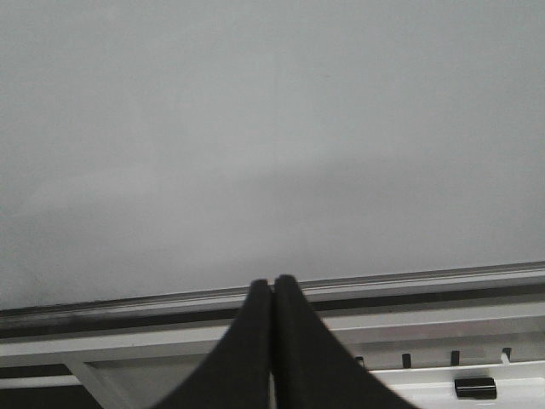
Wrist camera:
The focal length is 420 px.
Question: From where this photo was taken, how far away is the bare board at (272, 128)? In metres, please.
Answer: 0.235

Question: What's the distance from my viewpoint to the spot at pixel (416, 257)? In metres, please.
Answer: 0.285

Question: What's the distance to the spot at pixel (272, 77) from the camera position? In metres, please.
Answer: 0.218

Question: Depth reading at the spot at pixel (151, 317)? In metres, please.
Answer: 0.344

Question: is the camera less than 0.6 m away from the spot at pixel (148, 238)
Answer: Yes

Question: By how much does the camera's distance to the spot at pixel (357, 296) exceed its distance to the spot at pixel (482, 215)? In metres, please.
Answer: 0.048

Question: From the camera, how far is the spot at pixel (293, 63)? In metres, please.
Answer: 0.213

